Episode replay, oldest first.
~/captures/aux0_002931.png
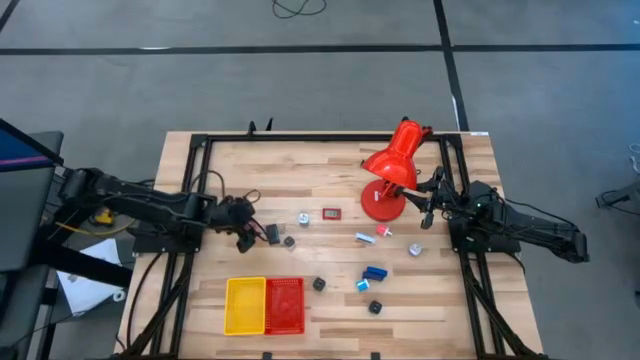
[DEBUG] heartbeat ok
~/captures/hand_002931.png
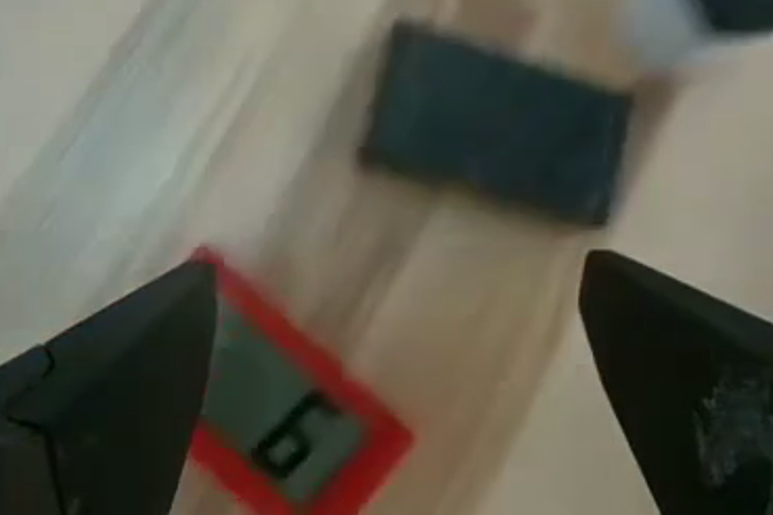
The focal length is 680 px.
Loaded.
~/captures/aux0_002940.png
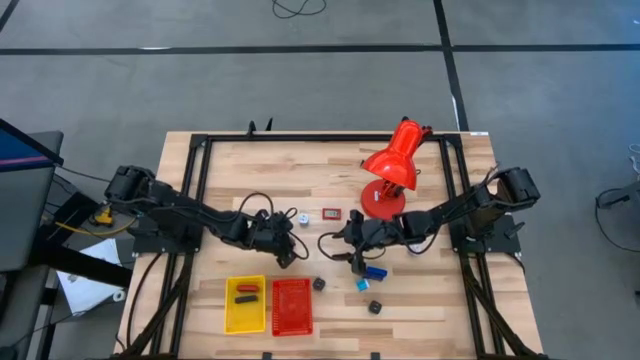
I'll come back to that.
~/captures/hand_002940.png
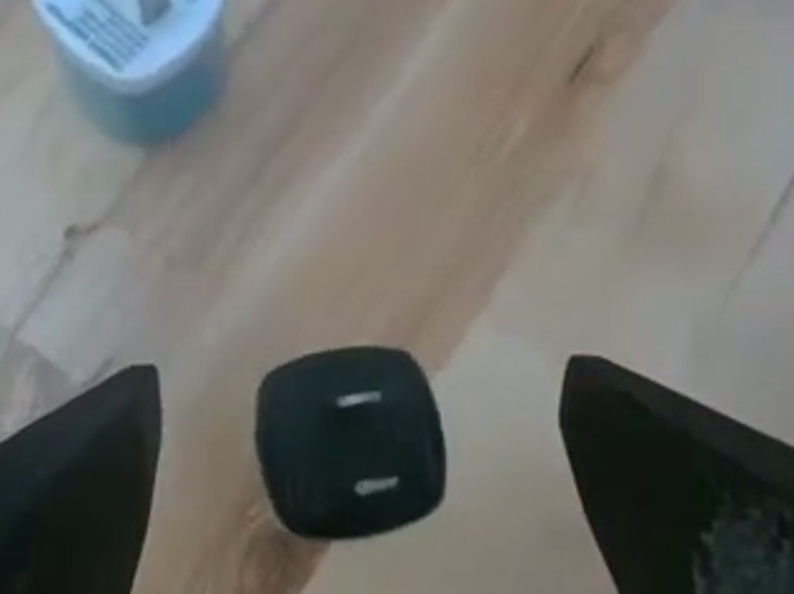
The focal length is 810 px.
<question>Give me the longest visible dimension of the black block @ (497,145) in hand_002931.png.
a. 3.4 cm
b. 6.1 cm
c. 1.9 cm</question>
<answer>b</answer>
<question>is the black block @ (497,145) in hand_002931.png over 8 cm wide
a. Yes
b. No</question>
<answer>b</answer>
